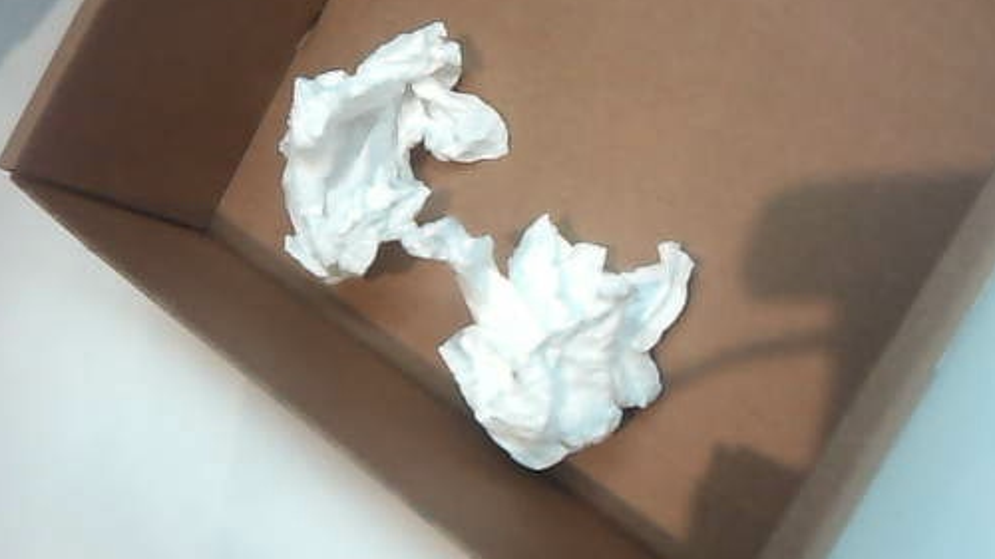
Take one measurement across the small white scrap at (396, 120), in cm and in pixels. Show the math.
True size ≈ 5.8 cm
Edge pixels: (289, 211), (461, 66)
Size in the image = √((461 − 289)² + (211 − 66)²) = 225 px
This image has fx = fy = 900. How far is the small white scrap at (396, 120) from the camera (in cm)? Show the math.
Distance from the camera = focal length × true size / size in the image = 900 × 5.8 / 225 = 23.2 cm
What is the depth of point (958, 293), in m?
0.14
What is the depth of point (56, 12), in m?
0.31
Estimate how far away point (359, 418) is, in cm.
19.1
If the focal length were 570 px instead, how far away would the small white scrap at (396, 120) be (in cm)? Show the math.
Distance from the camera = focal length × true size / size in the image = 570 × 5.8 / 225 = 14.7 cm
